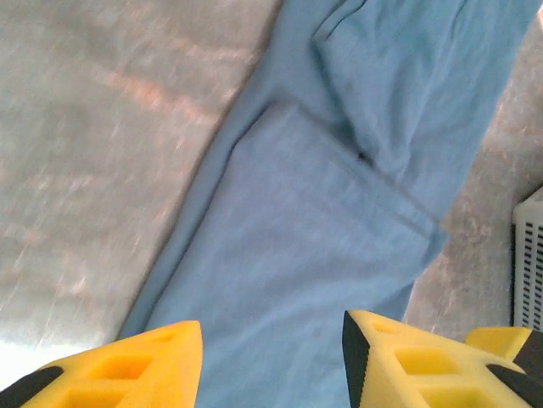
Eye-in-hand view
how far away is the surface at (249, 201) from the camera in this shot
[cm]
approx. 20.3 centimetres
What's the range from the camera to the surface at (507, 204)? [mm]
approx. 394 millimetres
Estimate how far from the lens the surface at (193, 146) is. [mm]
approx. 180 millimetres
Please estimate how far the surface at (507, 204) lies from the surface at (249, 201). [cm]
approx. 35.4 centimetres
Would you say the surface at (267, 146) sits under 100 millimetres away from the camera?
no
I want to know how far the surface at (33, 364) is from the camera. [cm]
approx. 15.7 centimetres
